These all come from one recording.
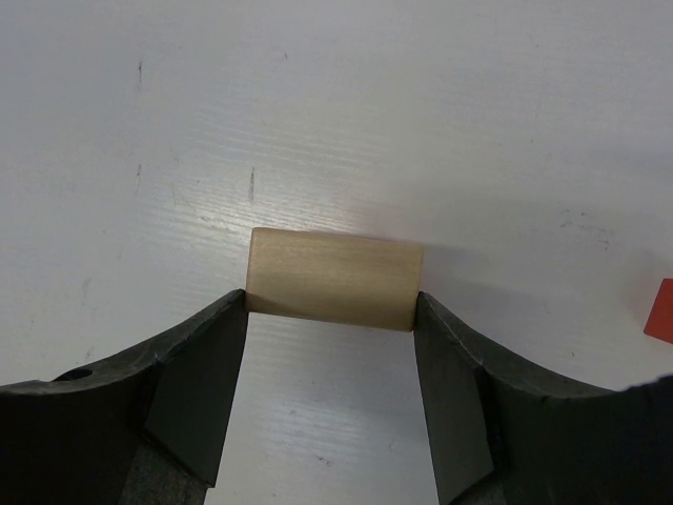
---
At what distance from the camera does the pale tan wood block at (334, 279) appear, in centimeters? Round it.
14
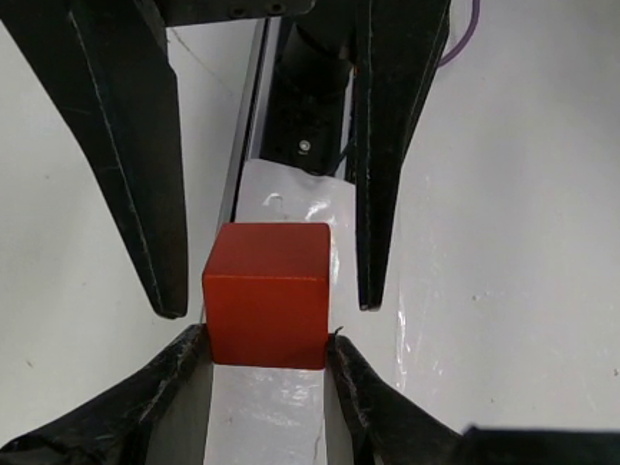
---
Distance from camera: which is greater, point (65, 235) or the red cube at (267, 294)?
point (65, 235)
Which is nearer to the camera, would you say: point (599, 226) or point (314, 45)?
point (314, 45)
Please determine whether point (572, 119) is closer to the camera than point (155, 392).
no
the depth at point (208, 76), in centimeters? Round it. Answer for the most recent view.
52
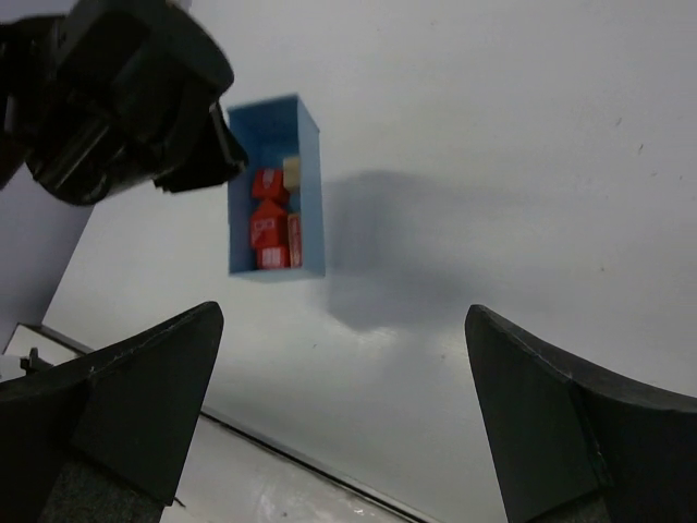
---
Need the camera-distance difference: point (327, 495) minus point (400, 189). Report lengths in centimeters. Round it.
-8
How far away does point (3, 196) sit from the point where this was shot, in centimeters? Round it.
70
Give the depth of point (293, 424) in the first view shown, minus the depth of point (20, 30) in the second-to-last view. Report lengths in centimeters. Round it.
12
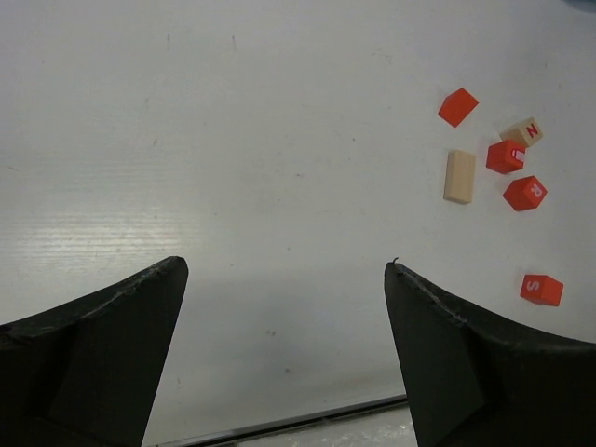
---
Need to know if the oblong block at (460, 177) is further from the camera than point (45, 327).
yes
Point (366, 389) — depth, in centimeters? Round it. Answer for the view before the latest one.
43
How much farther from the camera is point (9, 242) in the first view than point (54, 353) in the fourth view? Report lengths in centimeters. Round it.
16
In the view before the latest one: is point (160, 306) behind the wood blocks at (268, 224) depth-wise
yes
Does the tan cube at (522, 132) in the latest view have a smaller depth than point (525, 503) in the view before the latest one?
no
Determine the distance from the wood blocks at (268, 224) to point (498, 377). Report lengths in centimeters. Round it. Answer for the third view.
33
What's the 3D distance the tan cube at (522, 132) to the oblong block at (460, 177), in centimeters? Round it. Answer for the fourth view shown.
10
